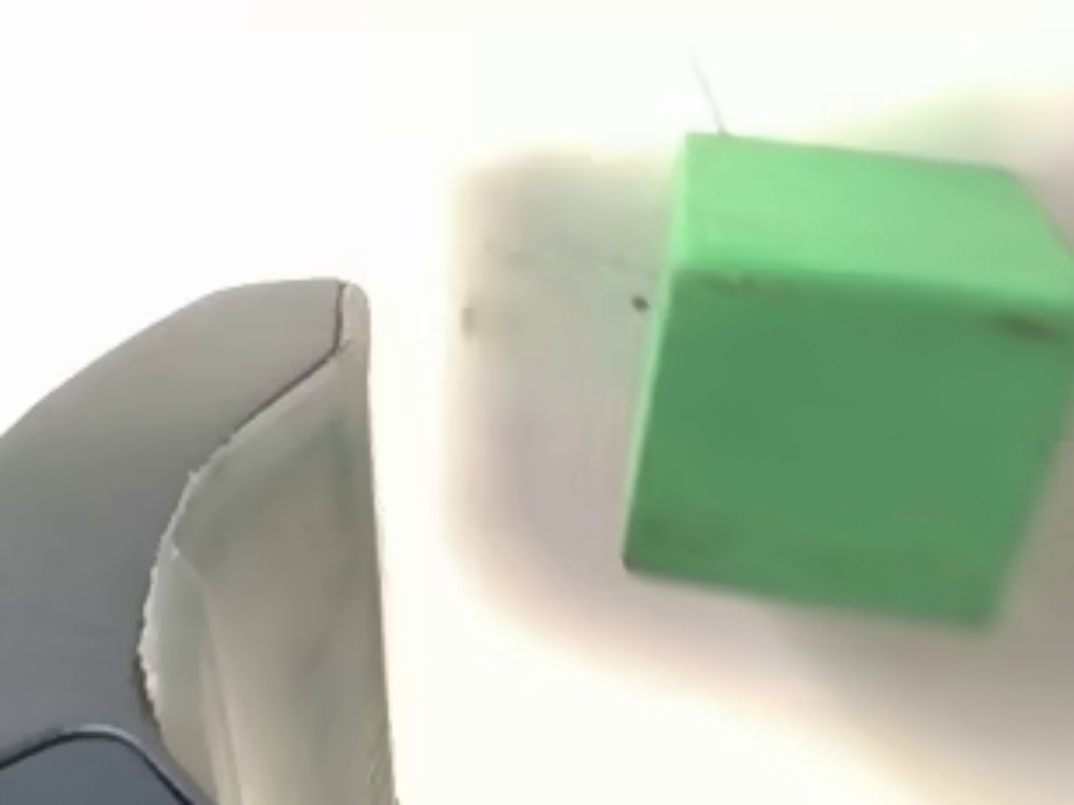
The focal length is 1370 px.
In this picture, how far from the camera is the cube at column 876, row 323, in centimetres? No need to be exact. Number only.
13

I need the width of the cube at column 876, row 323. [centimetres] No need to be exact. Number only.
4

